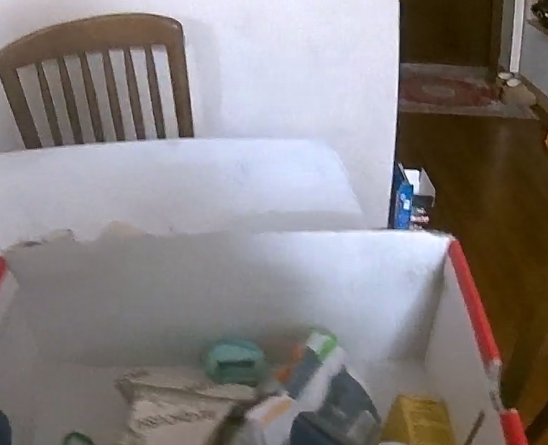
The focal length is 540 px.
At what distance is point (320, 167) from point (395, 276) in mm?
272

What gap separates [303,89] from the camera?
1335 mm

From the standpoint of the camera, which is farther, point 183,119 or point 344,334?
point 183,119

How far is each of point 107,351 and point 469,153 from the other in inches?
83.21

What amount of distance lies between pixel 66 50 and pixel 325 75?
24.64 inches

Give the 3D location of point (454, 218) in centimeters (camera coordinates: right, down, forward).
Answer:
(63.5, -2.9, 181.0)

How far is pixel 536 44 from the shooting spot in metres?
2.510

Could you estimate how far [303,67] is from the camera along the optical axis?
1300 mm

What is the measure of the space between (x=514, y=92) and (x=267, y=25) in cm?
186.2

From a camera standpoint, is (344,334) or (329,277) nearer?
(329,277)

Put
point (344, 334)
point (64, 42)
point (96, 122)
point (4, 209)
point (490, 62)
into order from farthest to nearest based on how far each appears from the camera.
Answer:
point (490, 62), point (96, 122), point (64, 42), point (4, 209), point (344, 334)

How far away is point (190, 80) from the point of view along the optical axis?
4.260ft

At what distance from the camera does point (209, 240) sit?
11.97 inches

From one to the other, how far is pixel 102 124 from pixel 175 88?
0.754ft

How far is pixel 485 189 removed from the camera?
1965 millimetres

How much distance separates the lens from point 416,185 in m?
1.556

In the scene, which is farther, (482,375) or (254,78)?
(254,78)

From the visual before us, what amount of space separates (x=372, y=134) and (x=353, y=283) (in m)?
1.149

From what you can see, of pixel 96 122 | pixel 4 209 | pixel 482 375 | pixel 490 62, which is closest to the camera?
pixel 482 375

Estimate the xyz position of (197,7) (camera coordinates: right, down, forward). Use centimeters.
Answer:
(-15.8, -51.1, 119.0)

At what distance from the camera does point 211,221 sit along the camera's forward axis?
0.503m

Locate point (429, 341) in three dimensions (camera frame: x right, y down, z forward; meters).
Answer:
(0.107, 0.076, 0.345)

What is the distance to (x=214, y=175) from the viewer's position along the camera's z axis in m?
0.570
